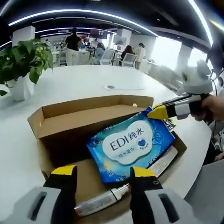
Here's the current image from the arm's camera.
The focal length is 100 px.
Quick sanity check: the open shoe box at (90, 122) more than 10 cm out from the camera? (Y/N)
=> Y.
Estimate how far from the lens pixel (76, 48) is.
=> 209 cm.
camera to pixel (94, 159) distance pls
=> 17 cm.
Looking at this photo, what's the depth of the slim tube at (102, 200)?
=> 12 cm.
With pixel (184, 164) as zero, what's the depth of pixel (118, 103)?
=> 16 cm.
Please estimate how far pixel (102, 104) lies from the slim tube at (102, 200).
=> 30 cm.
